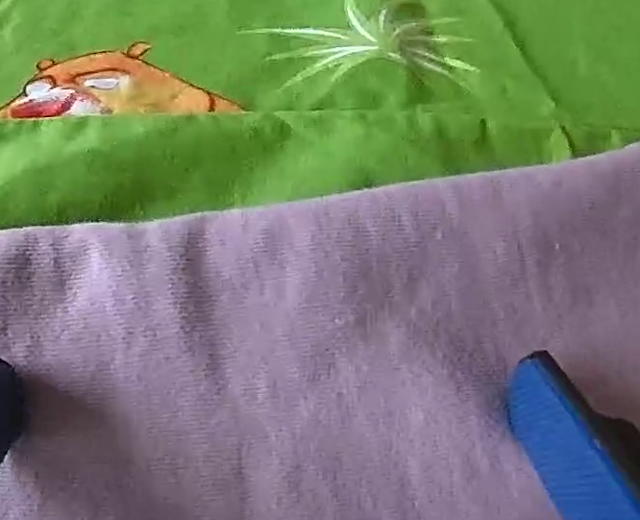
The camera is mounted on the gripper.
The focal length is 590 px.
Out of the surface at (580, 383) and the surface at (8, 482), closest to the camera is the surface at (8, 482).
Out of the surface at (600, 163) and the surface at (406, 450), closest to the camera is the surface at (406, 450).
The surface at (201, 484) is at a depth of 0.10 meters.
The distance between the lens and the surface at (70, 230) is 0.12 meters.
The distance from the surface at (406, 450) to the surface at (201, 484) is 0.04 meters.
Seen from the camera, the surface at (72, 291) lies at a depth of 0.11 meters.
